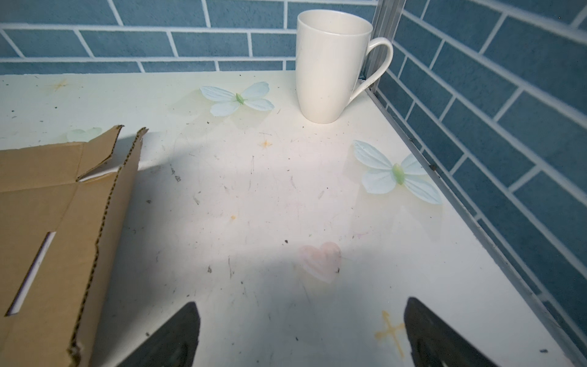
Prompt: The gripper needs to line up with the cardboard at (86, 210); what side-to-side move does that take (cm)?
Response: left 18.9

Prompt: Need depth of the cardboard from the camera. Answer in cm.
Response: 18.3

